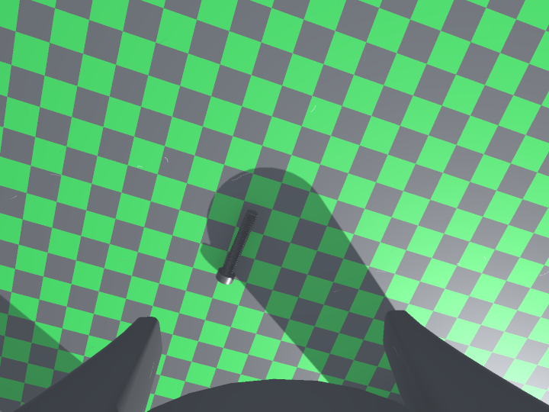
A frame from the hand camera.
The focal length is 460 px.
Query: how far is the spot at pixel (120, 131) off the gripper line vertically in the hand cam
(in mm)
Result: Jog 39 millimeters up.
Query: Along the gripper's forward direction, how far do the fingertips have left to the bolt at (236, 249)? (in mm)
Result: It's 91 millimeters.
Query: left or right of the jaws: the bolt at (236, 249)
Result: Left for the bolt at (236, 249).
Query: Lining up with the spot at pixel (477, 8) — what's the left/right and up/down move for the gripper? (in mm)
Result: You'd go 89 millimeters right and 91 millimeters up.
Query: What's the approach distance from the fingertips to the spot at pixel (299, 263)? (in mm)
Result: The spot at pixel (299, 263): 98 millimeters.
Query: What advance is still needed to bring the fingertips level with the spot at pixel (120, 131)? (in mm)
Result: 99 millimeters ahead.
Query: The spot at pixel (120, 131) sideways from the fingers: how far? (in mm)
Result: 69 millimeters left or so.
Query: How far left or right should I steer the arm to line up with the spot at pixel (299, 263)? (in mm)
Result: 15 millimeters right, more or less.
